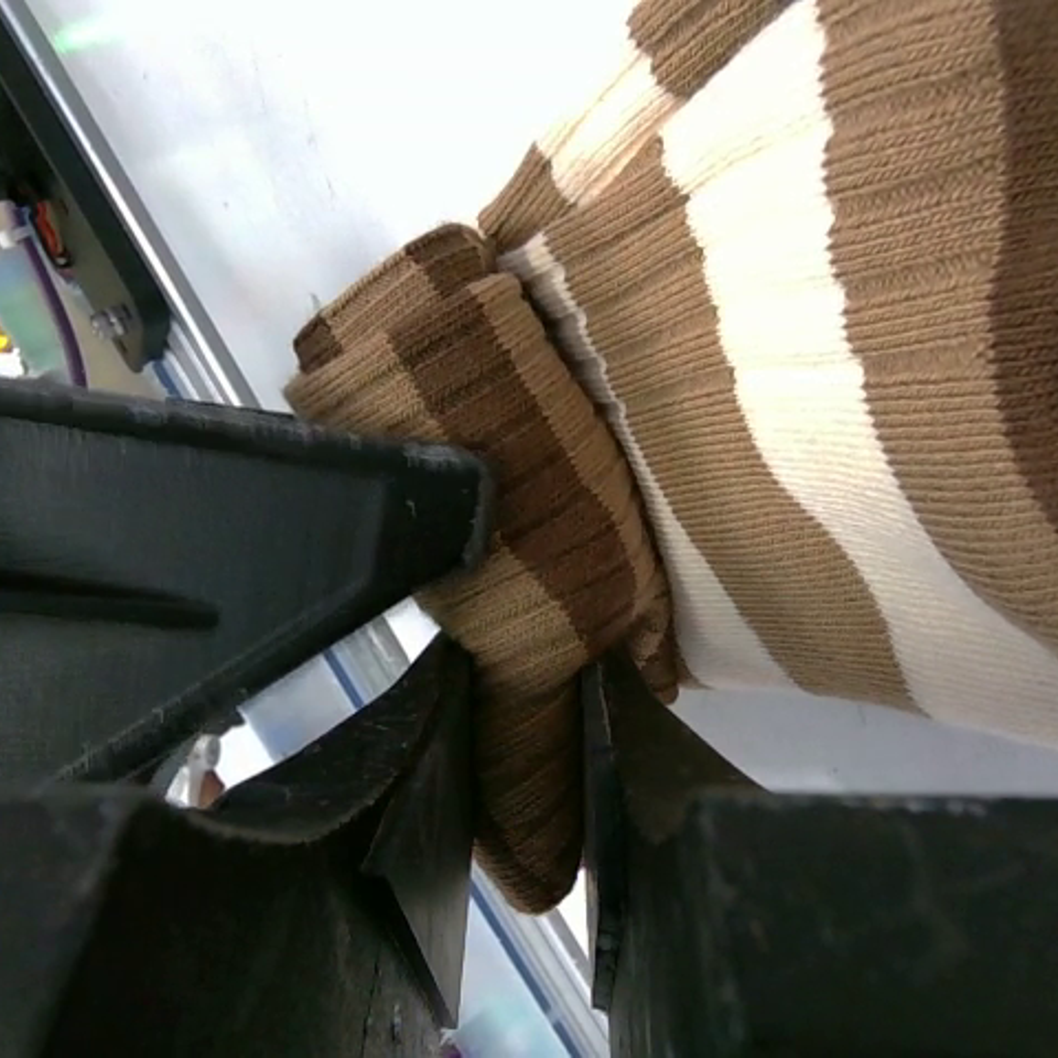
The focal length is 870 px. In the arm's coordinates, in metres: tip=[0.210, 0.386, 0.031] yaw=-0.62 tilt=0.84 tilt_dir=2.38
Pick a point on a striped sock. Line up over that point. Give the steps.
Striped sock: pixel (902, 331)
Going straight down, the gripper lands at: (577, 603)
Offset right in the picture ≈ 0.044 m
Offset up in the picture ≈ 0.076 m
Picture right, in the arm's axes = (cos(yaw), sin(yaw)) = (cos(-0.62), sin(-0.62)) = (0.814, -0.581)
Picture up, in the arm's axes = (-sin(yaw), cos(yaw)) = (0.581, 0.814)
Move = offset right · picture right + offset up · picture up = 0.044 · (0.814, -0.581) + 0.076 · (0.581, 0.814) = (0.080, 0.036) m
New position = tip + move = (0.210, 0.386) + (0.080, 0.036) = (0.290, 0.422) m
Length of the move = √(0.080² + 0.036²) = 0.088 m
Already lined up (within 0.02 m)? 0.088 ≥ 0.02, so no
